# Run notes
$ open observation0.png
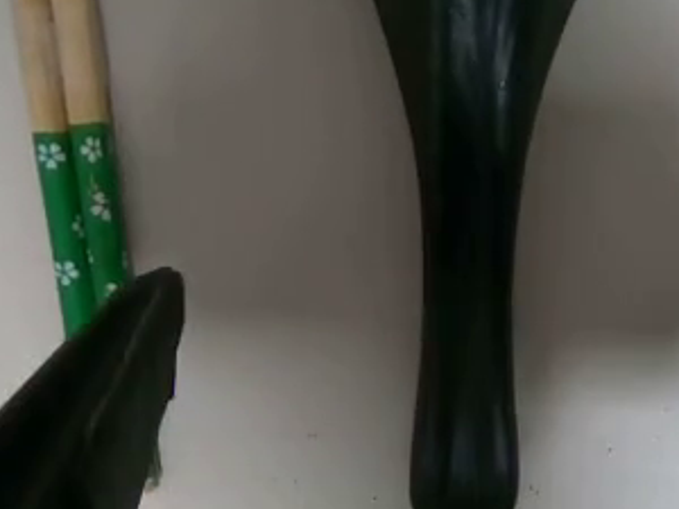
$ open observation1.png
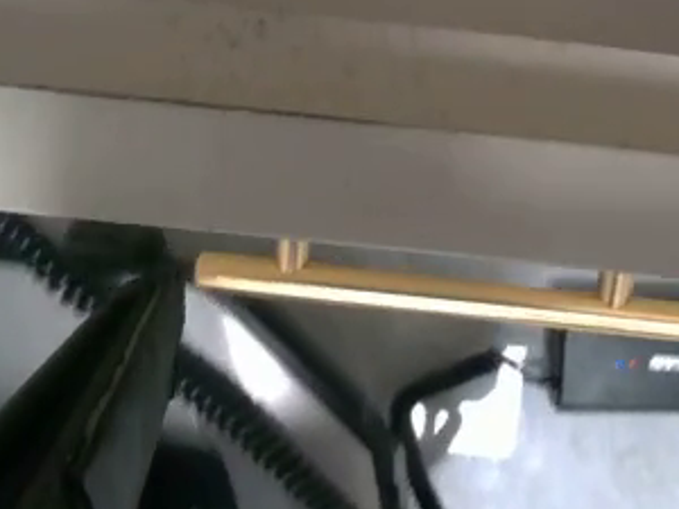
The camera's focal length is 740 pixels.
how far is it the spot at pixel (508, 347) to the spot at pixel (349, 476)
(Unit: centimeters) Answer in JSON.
{"answer_cm": 28.6}
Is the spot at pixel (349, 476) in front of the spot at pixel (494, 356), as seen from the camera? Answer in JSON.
{"answer": true}
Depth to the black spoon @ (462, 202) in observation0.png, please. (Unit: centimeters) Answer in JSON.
{"answer_cm": 13.0}
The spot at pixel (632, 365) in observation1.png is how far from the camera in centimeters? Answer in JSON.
{"answer_cm": 65.7}
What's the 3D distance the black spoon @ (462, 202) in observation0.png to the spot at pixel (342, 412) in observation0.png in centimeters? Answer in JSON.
{"answer_cm": 6.0}
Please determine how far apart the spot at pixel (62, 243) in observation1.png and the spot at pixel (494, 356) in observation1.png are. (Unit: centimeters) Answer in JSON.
{"answer_cm": 41.7}
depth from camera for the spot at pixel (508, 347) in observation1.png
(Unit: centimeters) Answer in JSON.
{"answer_cm": 69.3}
